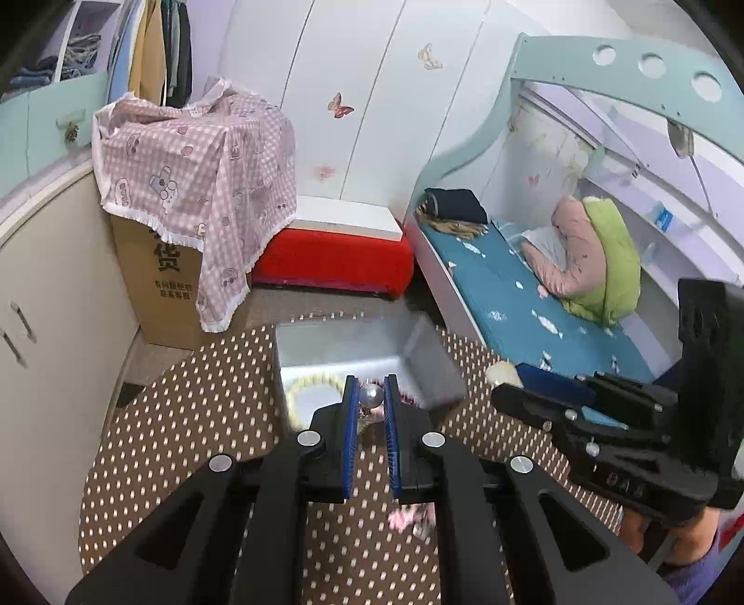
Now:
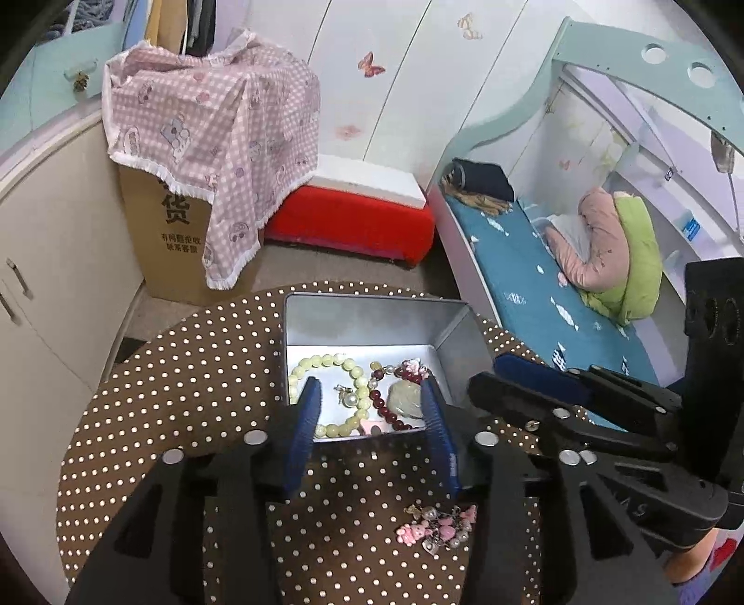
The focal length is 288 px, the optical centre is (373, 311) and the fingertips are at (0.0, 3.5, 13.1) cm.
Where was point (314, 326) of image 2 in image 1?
[302, 350]
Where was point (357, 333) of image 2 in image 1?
[340, 354]
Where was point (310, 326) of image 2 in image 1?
[299, 351]
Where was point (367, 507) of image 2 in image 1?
[360, 497]
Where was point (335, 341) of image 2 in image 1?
[322, 362]
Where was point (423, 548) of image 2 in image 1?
[414, 534]
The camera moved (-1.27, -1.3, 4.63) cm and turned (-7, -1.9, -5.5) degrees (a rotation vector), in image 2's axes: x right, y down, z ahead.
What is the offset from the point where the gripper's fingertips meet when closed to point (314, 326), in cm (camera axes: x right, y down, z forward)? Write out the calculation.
Same point in image 1: (302, 350)
Lens distortion: too large to triangulate
Estimated depth ≈ 20.6 cm
Right of the camera = (x − centre x) × depth ÷ focal length = (314 − 373) × 20.6 ÷ 288 = -4.2 cm
Down from the camera = (y − centre y) × depth ÷ focal length = (326 − 311) × 20.6 ÷ 288 = 1.1 cm
From the fingertips = (right, down, depth) − fingertips = (-4.2, 1.1, 20.6) − (0.0, 3.5, 13.1) = (-4.2, -2.4, 7.5) cm
Between the fingers? no
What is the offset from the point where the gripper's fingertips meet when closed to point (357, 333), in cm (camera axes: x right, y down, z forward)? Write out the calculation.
Same point in image 1: (340, 354)
Lens distortion: small
Corrected for the turn = (340, 354) rotated by (7, 1.9, 5.5) degrees = (348, 316)
Disparity in y = 316 − 333 = -17 px
Pixels from centre = 316 − 311 = 5 px
Depth = (focal length × move down − pixels from centre × move ahead) ÷ disparity = (288 × (-1.3) − 5 × 4.63) ÷ (-17) = (-374.4 − 23.15) ÷ (-17) = -397.55 ÷ (-17) = 23.4 cm
Right of the camera = (x − centre x) × depth ÷ focal length = (357 − 373) × 23.4 ÷ 288 = -1.3 cm
Down from the camera = (y − centre y) × depth ÷ focal length = (333 − 311) × 23.4 ÷ 288 = 1.8 cm
From the fingertips = (right, down, depth) − fingertips = (-1.3, 1.8, 23.4) − (0.0, 3.5, 13.1) = (-1.3, -1.7, 10.3) cm
Between the fingers? no
